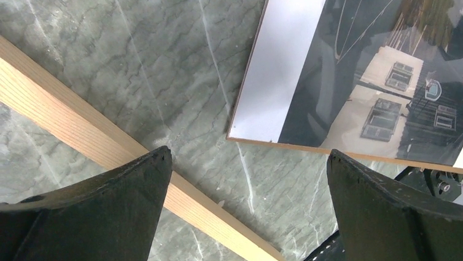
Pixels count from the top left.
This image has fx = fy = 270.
### Need the left-right offset of the wooden strip at x=37, y=95 wrt the fingertips.
Options: right by 3.5 in | left by 3.5 in
left by 3.5 in

